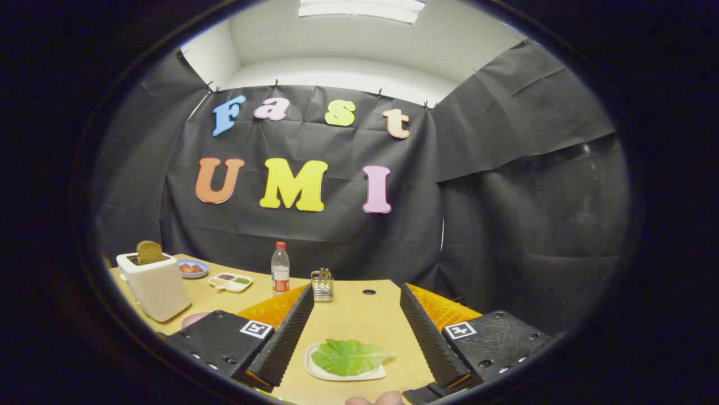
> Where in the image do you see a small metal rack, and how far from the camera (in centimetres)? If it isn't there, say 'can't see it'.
(323, 284), 55 centimetres
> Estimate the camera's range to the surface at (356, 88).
113 centimetres
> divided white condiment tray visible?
yes
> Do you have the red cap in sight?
yes
